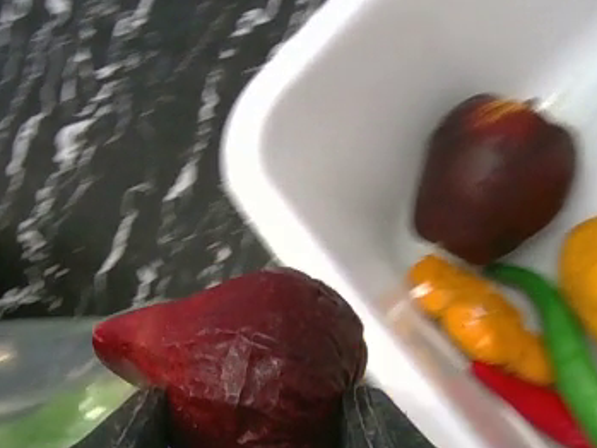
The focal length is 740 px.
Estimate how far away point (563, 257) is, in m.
0.34
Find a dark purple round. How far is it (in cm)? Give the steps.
Position in the image: (498, 176)
Opposite edges: (455, 255), (529, 107)
Apparent size = √((529 - 455)² + (255 - 107)²) = 165 px
Physical size ≈ 7.7 cm
Depth = focal length × physical size / apparent size = 740 × 7.7 / 165 = 34.5 cm
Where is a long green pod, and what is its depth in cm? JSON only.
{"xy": [589, 394], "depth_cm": 32.7}
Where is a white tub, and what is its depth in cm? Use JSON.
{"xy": [257, 173], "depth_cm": 30.9}
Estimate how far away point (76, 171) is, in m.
0.57
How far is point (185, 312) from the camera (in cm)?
14.8
